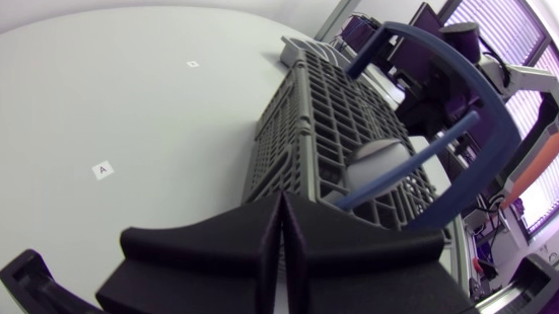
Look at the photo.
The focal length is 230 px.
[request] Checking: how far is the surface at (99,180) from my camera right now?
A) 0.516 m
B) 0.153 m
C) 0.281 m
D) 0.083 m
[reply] B
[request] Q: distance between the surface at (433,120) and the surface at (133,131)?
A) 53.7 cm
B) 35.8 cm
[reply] B
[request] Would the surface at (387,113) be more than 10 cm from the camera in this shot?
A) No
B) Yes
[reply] B
